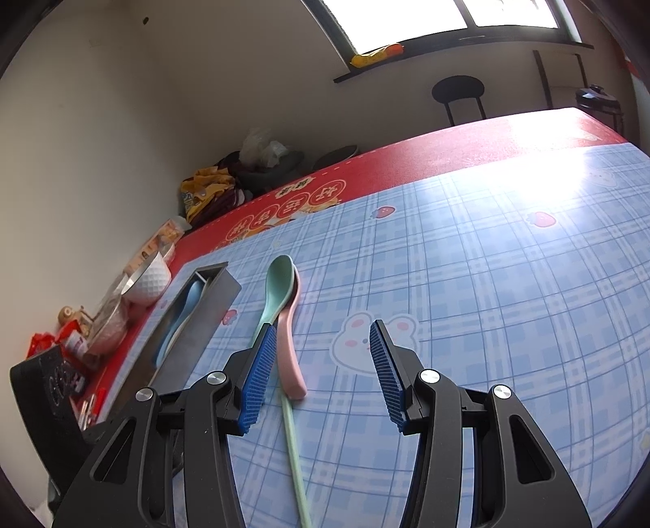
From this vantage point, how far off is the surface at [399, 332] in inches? Roughly 6.6in.
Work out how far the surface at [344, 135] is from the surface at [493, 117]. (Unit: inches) Around 29.7in, point to point.
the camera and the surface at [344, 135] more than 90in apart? no
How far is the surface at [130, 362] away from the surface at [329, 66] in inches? Roughly 50.4in in a straight line.
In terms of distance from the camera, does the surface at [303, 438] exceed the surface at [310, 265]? no
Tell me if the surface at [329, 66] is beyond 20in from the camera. yes
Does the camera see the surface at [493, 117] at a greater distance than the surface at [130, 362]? yes
